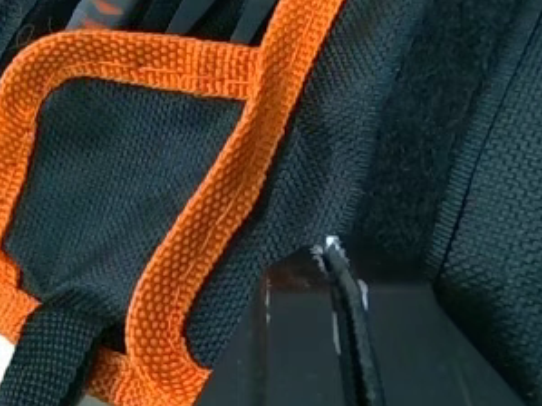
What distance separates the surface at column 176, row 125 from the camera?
0.124 meters
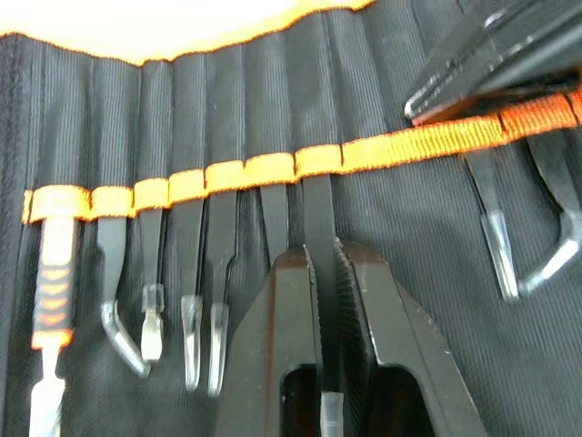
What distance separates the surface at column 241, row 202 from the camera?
0.113 meters
